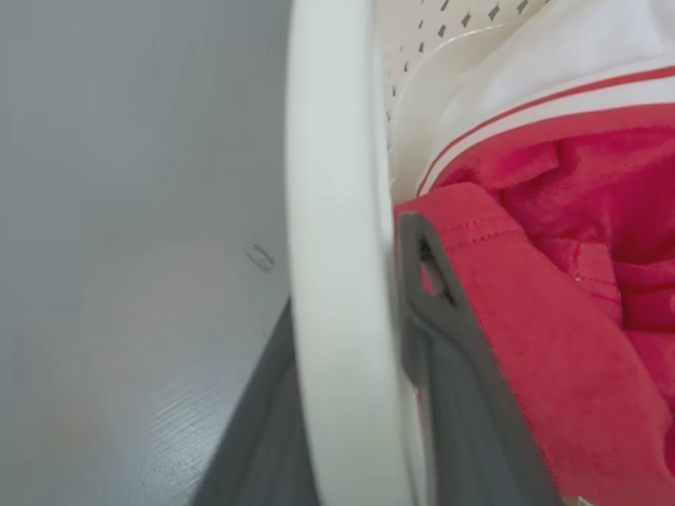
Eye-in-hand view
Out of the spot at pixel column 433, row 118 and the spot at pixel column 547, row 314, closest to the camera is the spot at pixel column 547, row 314.
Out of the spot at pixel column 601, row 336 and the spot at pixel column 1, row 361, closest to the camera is the spot at pixel column 601, row 336.
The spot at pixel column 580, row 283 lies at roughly 13.8cm from the camera.
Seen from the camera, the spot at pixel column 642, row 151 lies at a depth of 13.6cm.
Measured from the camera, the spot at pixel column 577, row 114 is 13.8cm away.
